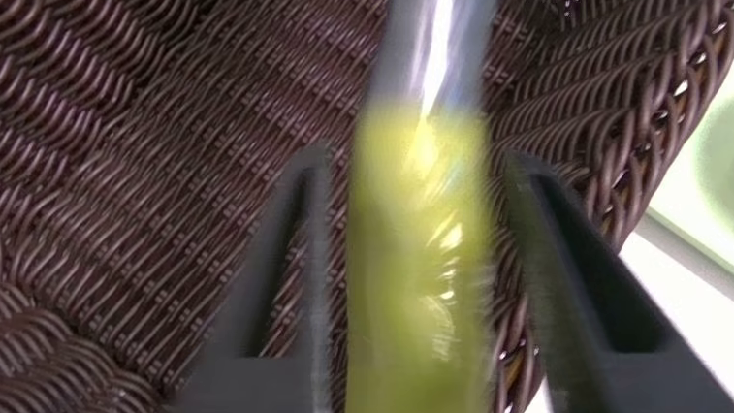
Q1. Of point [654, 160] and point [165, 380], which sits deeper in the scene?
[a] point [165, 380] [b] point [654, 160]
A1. a

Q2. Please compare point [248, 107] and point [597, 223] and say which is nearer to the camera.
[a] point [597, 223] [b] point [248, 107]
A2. a

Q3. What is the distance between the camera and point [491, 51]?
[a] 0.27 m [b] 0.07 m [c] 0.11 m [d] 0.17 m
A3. a

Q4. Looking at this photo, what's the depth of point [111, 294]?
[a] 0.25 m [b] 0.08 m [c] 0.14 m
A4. a

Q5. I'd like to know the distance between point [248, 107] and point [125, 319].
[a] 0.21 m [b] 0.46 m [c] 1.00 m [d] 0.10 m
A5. d

